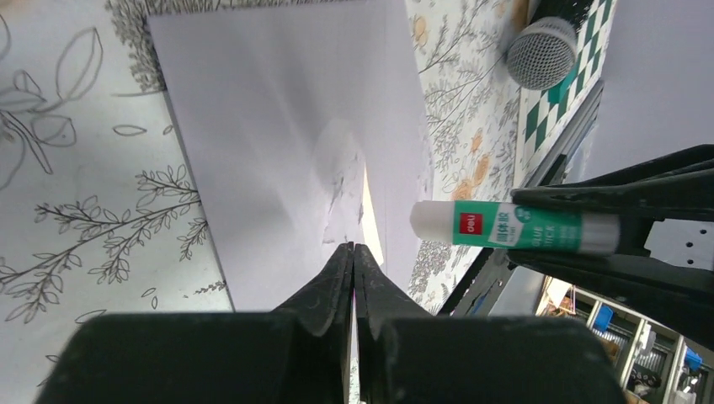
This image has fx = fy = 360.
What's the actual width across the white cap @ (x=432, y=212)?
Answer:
Approx. 0.7 in
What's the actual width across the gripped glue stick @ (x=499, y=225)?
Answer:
Approx. 0.7 in
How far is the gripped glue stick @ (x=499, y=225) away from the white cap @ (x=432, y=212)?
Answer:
Approx. 1.1 in
